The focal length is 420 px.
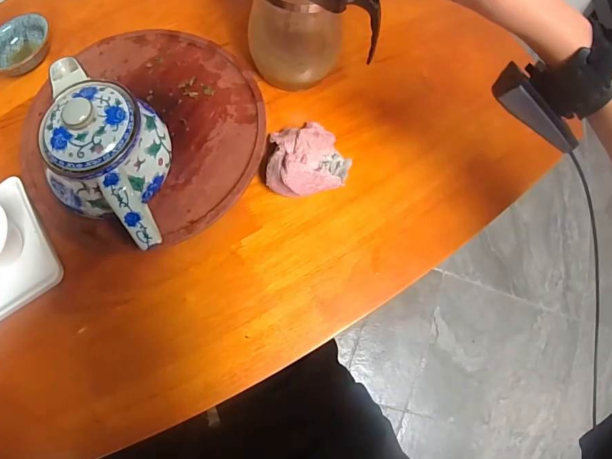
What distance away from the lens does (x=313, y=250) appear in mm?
377

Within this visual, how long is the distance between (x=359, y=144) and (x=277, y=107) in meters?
0.090

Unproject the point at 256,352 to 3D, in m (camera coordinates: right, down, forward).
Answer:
(-0.039, 0.104, 0.344)

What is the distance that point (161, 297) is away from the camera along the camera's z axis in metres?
0.346

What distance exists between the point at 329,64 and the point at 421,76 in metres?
0.121

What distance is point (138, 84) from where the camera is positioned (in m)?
0.385

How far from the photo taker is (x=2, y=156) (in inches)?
14.26

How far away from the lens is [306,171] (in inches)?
13.96

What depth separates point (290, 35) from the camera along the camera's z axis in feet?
1.117

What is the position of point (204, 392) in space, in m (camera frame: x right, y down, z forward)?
(-0.080, 0.138, 0.328)

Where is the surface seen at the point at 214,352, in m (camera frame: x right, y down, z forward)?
(-0.074, 0.105, 0.340)

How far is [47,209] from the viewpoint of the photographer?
333 mm

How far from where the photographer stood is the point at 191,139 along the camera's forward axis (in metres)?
0.373

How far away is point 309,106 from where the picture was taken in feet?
1.368
